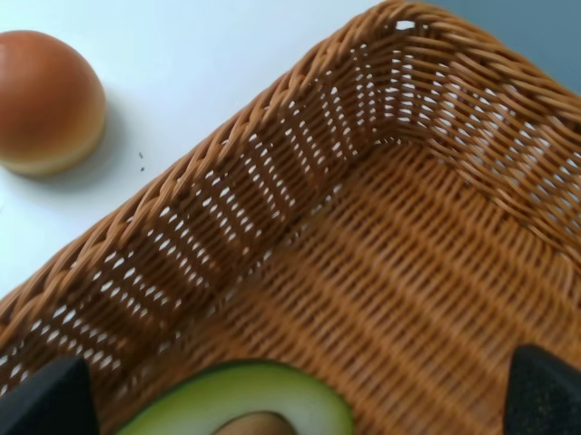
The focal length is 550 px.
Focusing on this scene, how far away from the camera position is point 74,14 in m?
0.31

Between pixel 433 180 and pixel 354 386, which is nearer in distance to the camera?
pixel 354 386

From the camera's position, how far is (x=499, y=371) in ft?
0.80

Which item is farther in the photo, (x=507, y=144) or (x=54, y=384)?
(x=507, y=144)

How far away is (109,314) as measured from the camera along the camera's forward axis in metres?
0.21

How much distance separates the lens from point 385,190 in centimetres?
27.6

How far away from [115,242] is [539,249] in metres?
0.20

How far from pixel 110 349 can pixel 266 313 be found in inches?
2.69

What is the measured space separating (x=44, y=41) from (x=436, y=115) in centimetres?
18.6

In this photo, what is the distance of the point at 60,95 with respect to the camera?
24.5 centimetres

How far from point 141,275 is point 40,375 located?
0.11 m

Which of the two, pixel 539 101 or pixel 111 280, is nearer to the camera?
pixel 111 280

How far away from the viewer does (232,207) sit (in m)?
0.23

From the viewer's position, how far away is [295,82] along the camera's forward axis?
0.23m

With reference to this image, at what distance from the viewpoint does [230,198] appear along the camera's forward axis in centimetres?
23.0

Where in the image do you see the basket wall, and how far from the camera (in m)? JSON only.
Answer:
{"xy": [300, 190], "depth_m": 0.260}

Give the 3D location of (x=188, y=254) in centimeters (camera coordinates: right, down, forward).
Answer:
(-4.2, 1.4, 22.8)

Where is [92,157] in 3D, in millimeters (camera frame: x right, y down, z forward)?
(-99, -32, 277)

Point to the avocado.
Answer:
(241, 408)
